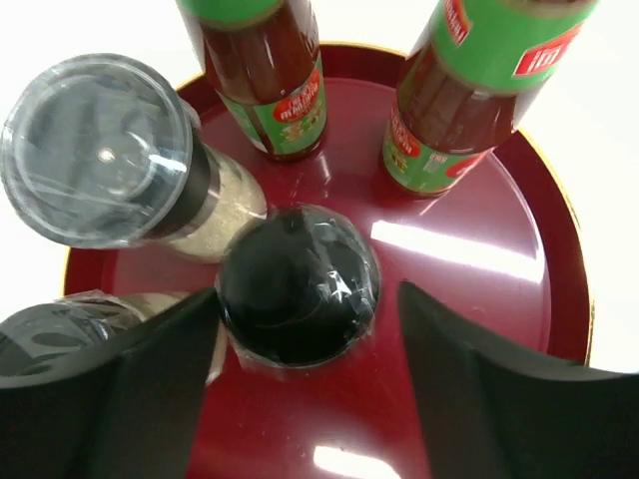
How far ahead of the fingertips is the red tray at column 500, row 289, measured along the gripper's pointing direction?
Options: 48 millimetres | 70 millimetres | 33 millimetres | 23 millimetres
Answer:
48 millimetres
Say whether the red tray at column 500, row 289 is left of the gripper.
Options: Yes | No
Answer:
No
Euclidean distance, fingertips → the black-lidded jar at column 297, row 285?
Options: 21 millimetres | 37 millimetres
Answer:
21 millimetres
